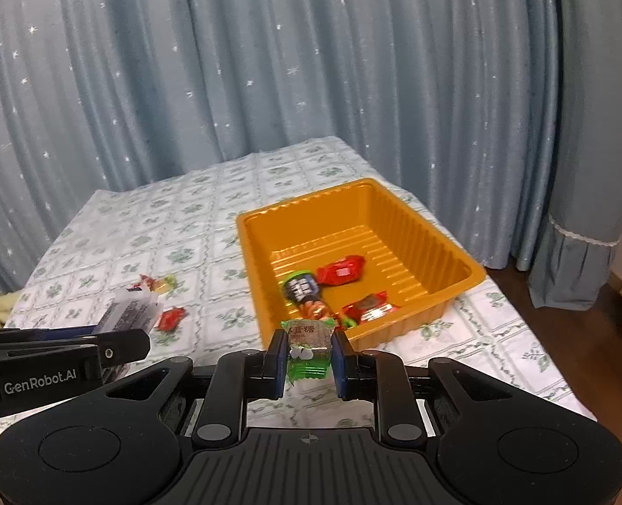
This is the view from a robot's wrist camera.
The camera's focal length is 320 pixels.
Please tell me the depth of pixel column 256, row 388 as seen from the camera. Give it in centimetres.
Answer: around 8.8 cm
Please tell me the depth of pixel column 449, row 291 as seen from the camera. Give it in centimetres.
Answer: around 27.6 cm
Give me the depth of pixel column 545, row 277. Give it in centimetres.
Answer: around 114.3 cm
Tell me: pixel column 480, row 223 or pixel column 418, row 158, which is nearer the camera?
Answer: pixel column 418, row 158
